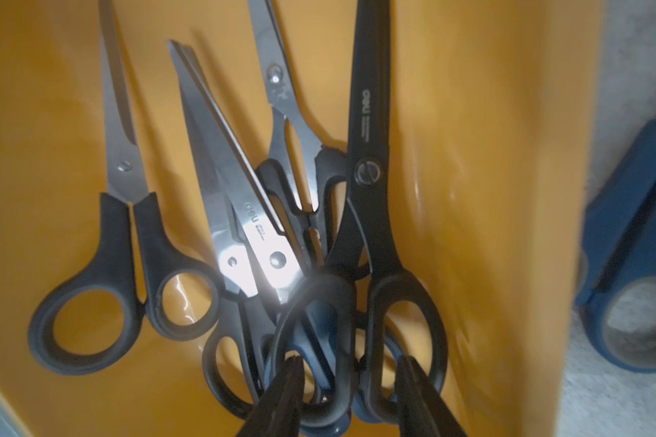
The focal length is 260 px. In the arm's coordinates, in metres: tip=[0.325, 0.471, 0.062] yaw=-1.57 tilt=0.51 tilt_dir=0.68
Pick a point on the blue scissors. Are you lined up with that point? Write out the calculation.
Blue scissors: at (636, 216)
Where the gripper would land: (364, 343)
Error right in the picture ≈ 0.095 m
Error up in the picture ≈ 0.050 m
Picture right, in the arm's axes = (cos(yaw), sin(yaw)) = (cos(-1.57), sin(-1.57)) = (0.001, -1.000)
Picture up, in the arm's axes = (-sin(yaw), cos(yaw)) = (1.000, 0.001)
Move = error right · picture right + error up · picture up = 0.095 · (0.001, -1.000) + 0.050 · (1.000, 0.001) = (0.050, -0.095) m
Goal = tip + move = (0.325, 0.471) + (0.050, -0.095) = (0.375, 0.376) m
Length of the move = √(0.050² + (-0.095)²) = 0.107 m
Lined up (within 0.02 m)? 0.107 ≥ 0.02, so no
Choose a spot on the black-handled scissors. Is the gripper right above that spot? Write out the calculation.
Black-handled scissors: at (107, 274)
Where the gripper would land: (364, 343)
Error right in the picture ≈ -0.104 m
Error up in the picture ≈ 0.025 m
Picture right, in the arm's axes = (cos(yaw), sin(yaw)) = (cos(-1.57), sin(-1.57)) = (0.001, -1.000)
Picture up, in the arm's axes = (-sin(yaw), cos(yaw)) = (1.000, 0.001)
Move = error right · picture right + error up · picture up = -0.104 · (0.001, -1.000) + 0.025 · (1.000, 0.001) = (0.025, 0.104) m
Goal = tip + move = (0.325, 0.471) + (0.025, 0.104) = (0.350, 0.575) m
Length of the move = √(0.025² + 0.104²) = 0.107 m
Lined up (within 0.02 m)? 0.107 ≥ 0.02, so no
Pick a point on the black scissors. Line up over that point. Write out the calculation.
Black scissors: at (364, 229)
Where the gripper would land: (364, 343)
Error right in the picture ≈ -0.001 m
Error up in the picture ≈ 0.044 m
Picture right, in the arm's axes = (cos(yaw), sin(yaw)) = (cos(-1.57), sin(-1.57)) = (0.001, -1.000)
Picture up, in the arm's axes = (-sin(yaw), cos(yaw)) = (1.000, 0.001)
Move = error right · picture right + error up · picture up = -0.001 · (0.001, -1.000) + 0.044 · (1.000, 0.001) = (0.044, 0.001) m
Goal = tip + move = (0.325, 0.471) + (0.044, 0.001) = (0.369, 0.472) m
Length of the move = √(0.044² + 0.001²) = 0.044 m
Already lined up (within 0.02 m)? 0.044 ≥ 0.02, so no
